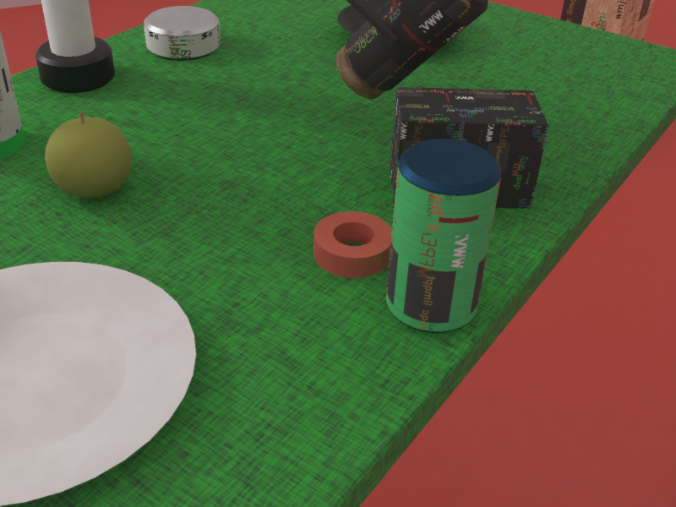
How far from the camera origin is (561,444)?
4.467ft

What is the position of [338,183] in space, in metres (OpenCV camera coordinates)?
(0.000, -0.062, 0.719)

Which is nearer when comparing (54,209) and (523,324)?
(54,209)

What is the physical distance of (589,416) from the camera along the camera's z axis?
4.642 ft

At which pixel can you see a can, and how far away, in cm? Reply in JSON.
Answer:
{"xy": [440, 233], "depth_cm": 51.1}

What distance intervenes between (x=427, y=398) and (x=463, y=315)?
0.071 meters

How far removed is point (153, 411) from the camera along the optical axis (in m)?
0.485

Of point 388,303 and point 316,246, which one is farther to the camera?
point 316,246

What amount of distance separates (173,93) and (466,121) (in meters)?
0.348

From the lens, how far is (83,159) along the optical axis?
2.118 ft

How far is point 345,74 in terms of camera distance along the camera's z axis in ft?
2.474

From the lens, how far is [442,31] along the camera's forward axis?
69.7cm

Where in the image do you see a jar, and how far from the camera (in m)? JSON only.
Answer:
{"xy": [413, 45], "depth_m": 0.709}

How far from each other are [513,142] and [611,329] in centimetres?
105.0

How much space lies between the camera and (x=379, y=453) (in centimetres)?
48.2

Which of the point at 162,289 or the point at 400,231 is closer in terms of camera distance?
the point at 400,231

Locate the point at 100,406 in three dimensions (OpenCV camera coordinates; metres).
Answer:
(-0.146, 0.094, 0.498)

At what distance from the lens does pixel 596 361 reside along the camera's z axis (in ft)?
5.003

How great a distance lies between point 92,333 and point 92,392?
5.5cm
